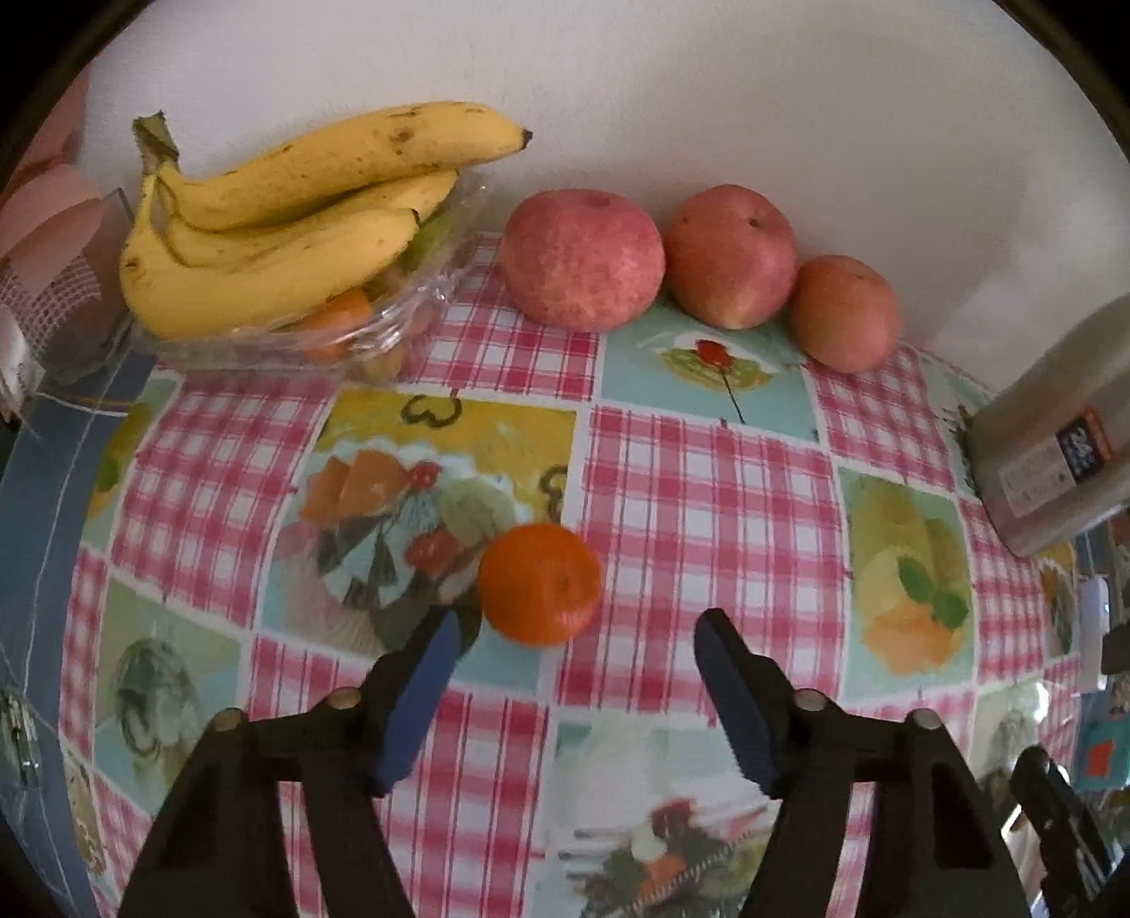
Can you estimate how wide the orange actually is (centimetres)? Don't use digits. four centimetres
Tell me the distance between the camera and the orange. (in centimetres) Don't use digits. twelve centimetres
